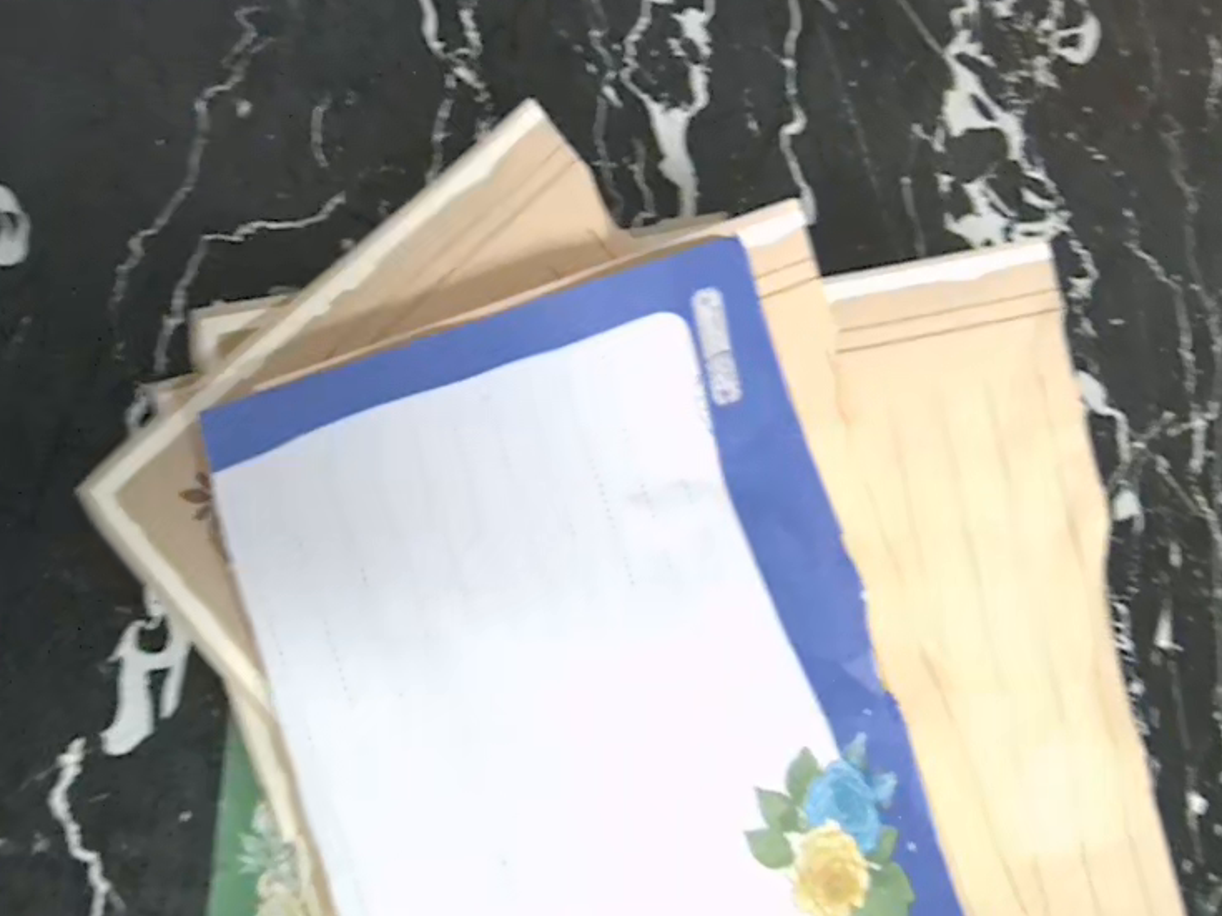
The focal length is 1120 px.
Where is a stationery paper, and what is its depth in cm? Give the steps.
Position in the image: (599, 757)
Edge pixels: (331, 895), (898, 716)
Size in pixels = sqrt((898 - 331)^2 + (895 - 716)^2) = 595 px
Physical size ≈ 12.2 cm
Depth = focal length * physical size / size in pixels = 1120 * 12.2 / 595 = 23.0 cm
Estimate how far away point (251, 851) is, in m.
0.21
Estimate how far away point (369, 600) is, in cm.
20.9
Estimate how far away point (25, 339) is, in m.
0.22
